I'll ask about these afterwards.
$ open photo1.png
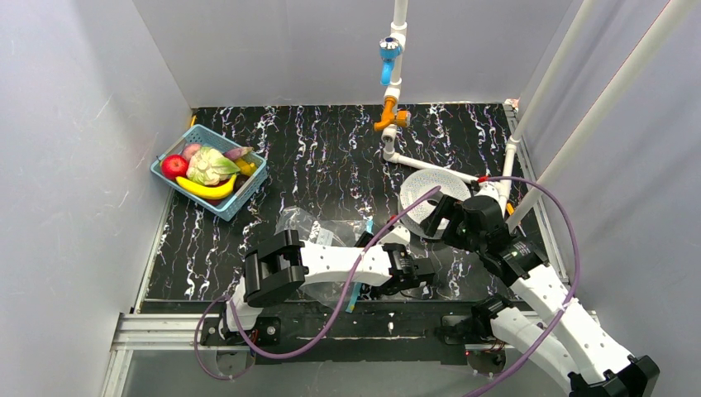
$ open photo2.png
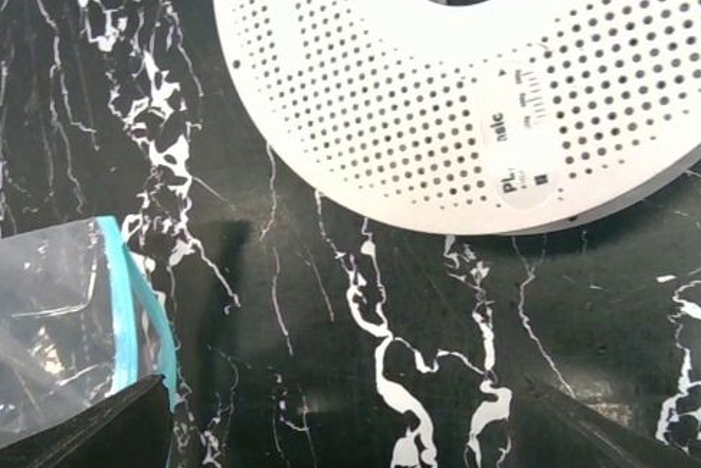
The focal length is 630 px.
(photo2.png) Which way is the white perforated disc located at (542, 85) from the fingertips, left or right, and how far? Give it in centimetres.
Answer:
My estimate is 6.2 centimetres right.
